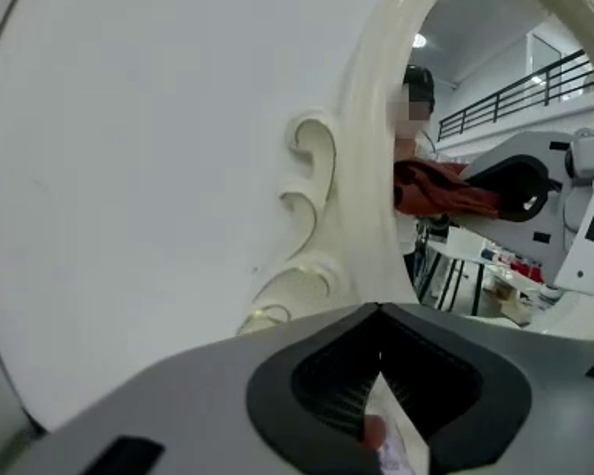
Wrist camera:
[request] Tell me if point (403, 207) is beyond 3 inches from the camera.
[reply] yes
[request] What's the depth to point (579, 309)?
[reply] around 0.191 meters
